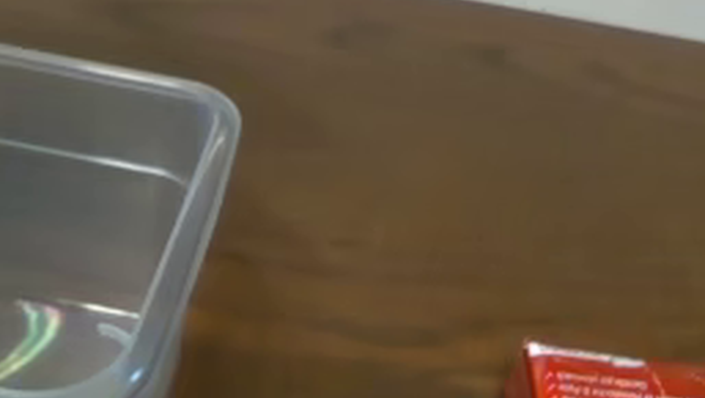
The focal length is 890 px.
> For my depth test, please say which of the point at [451, 127] and the point at [94, 325] is the farther object. Tell me briefly.
I think the point at [451, 127].
> Depth to the point at [388, 94], please. Tell me briefly.
Depth: 0.485 m.
> Which one is less deep in the scene, the point at [234, 377] or the point at [602, 138]? Tell me briefly.
It looks like the point at [234, 377] is nearer.
> 0.8 m: is the point at [643, 275] farther than that from the camera?
no
> Along the viewing direction, how far away is the point at [489, 256]? Tell me briefly.
About 0.392 m from the camera.
